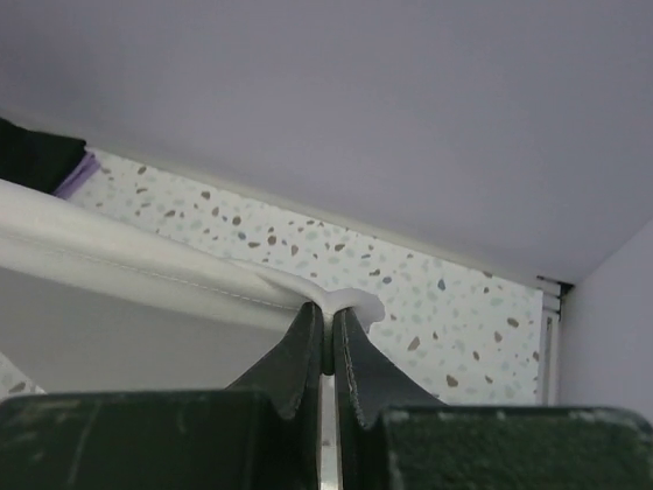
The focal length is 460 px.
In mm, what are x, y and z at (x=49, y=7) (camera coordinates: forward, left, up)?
(635, 379, 325)

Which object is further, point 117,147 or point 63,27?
point 117,147

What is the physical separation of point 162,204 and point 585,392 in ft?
2.338

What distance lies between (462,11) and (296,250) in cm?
41.9

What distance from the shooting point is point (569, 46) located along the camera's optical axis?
47.1 centimetres

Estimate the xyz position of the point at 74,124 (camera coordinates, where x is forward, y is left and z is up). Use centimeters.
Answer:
(82.5, 45.1, 21.5)

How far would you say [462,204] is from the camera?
695 mm

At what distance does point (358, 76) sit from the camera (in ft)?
1.888

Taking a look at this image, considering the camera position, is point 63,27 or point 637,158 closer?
point 637,158

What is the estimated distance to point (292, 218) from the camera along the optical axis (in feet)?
2.589

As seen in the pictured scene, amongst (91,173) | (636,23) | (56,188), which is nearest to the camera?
(636,23)

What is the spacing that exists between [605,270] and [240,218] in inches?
22.98

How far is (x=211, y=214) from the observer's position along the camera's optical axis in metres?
0.778

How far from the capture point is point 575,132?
54.5 centimetres

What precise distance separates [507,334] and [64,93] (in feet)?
2.684

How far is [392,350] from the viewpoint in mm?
670

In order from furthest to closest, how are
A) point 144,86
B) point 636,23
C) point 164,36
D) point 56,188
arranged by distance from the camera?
point 56,188 → point 144,86 → point 164,36 → point 636,23

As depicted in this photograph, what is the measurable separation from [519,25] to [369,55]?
167 millimetres

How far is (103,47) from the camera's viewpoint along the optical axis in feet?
2.171

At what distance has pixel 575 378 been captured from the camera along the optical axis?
665 millimetres

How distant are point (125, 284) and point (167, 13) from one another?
53.9 centimetres

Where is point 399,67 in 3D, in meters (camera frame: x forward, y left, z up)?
(0.549, -0.087, 0.212)

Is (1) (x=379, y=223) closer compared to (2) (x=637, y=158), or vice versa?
(2) (x=637, y=158)
